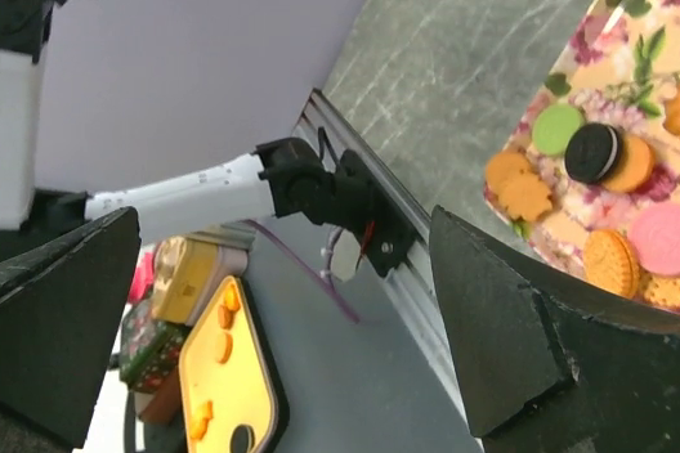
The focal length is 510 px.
To push the black disc near column 594, row 147 off the nearer of the photo's left and right edges, which side of it do I poke, left or right?
[A] right
[B] left
B
Someone sees this photo directly on a screen. Which half, right or left, should they look at to find the round green disc near column 557, row 124?
[A] left
[B] right
B
